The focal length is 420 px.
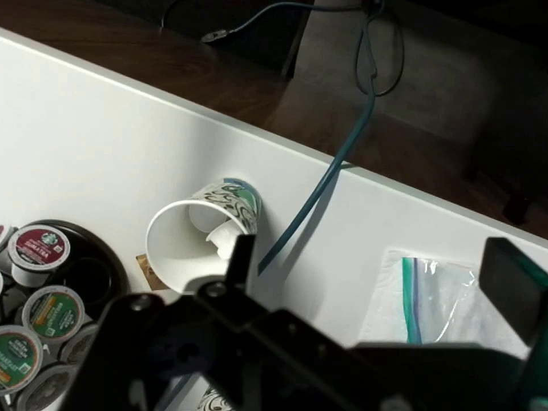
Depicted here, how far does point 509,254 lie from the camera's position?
14.0cm

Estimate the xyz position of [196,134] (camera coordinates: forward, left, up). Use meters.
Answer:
(0.420, 0.077, 0.071)

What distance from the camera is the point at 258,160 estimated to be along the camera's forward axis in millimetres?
417

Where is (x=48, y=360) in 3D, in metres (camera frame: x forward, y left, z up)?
(0.370, 0.194, -0.134)

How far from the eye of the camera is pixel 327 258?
1.453 feet

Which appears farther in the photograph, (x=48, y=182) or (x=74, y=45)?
(x=74, y=45)

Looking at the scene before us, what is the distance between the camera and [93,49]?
553 millimetres

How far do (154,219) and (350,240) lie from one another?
20.1 cm

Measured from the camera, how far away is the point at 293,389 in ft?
0.272

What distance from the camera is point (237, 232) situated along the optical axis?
14.73 inches

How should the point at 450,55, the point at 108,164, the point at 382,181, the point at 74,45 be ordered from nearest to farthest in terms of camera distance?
the point at 382,181 → the point at 108,164 → the point at 74,45 → the point at 450,55

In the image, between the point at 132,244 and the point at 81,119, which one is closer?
the point at 81,119

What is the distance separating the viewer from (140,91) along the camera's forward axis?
1.362ft

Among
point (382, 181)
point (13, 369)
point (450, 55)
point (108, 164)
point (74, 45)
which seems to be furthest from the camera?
point (450, 55)

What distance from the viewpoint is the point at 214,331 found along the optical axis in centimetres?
10.8

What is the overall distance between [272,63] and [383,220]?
2.942 feet

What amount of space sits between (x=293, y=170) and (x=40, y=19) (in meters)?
0.474

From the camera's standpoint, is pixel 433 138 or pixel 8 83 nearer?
pixel 8 83

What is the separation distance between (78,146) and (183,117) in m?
0.121

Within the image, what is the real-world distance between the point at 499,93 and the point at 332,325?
981 mm

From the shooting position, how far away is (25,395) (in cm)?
35.1

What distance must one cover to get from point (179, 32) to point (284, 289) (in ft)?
3.247

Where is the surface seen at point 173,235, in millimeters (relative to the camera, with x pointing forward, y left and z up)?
(379, 90, -27)
